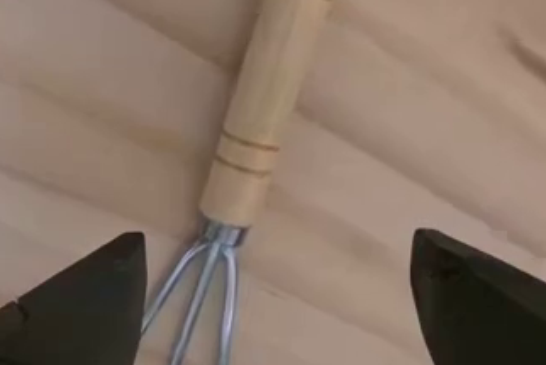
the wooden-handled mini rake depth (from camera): 14.9 centimetres
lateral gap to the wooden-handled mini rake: right 0.7 centimetres
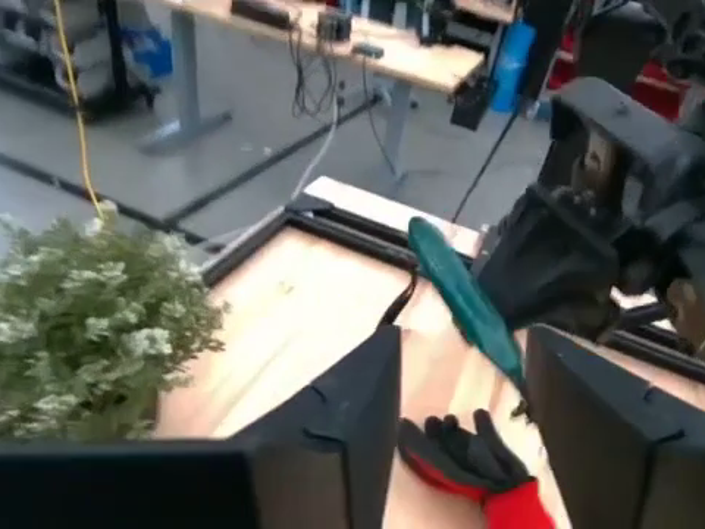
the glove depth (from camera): 45.9 centimetres
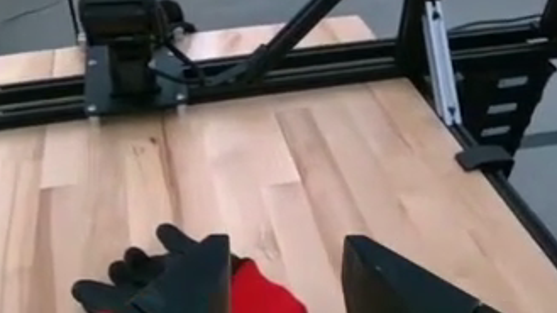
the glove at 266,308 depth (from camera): 42.0 centimetres
